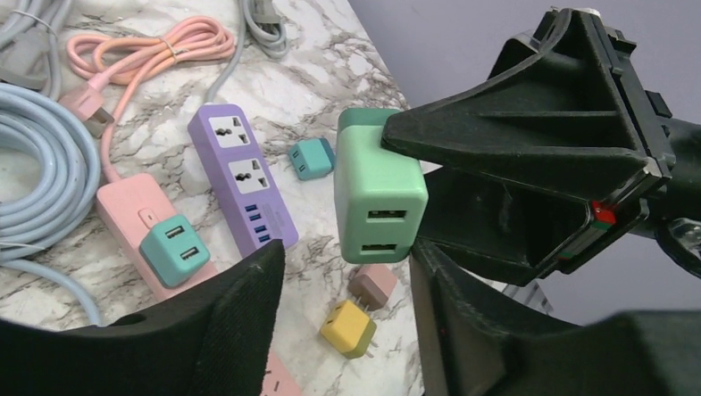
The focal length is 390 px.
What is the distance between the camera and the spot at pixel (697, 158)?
about 152mm

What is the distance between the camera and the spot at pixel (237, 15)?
about 504mm

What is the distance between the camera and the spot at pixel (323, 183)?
about 474mm

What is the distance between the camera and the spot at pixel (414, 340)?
about 460mm

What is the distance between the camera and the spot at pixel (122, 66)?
about 344mm

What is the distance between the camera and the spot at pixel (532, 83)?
about 154mm

